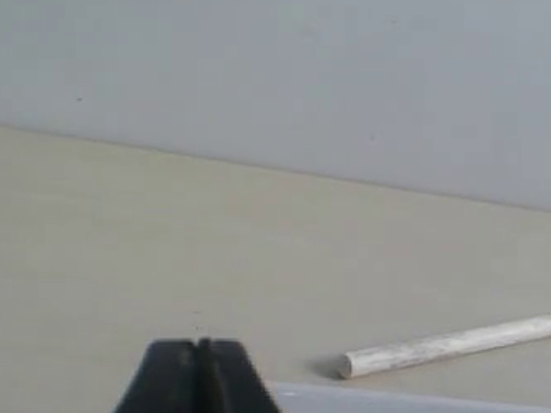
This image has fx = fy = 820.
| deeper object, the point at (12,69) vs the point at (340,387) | point at (12,69) |
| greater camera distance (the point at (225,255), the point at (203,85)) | point at (203,85) |
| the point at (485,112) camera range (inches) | 27.7 |
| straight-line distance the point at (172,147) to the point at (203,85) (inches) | 2.5 |
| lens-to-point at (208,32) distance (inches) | 25.1 |
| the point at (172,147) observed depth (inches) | 27.1 |
